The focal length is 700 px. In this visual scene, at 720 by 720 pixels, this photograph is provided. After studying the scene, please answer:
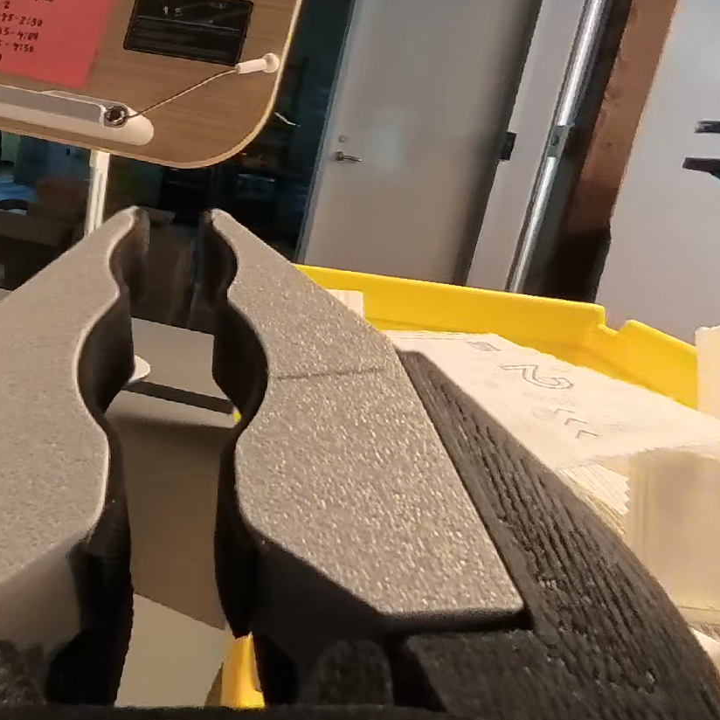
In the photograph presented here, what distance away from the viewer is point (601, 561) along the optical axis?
0.261 ft

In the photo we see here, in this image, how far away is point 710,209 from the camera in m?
4.78

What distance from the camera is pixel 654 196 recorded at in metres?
4.71

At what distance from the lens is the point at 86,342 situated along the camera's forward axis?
90mm

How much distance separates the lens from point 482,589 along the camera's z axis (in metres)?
0.07

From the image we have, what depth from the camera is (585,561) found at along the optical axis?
7.9 cm

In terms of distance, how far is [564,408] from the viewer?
10.08 inches

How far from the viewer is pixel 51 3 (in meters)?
0.37

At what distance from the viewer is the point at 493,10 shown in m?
3.93
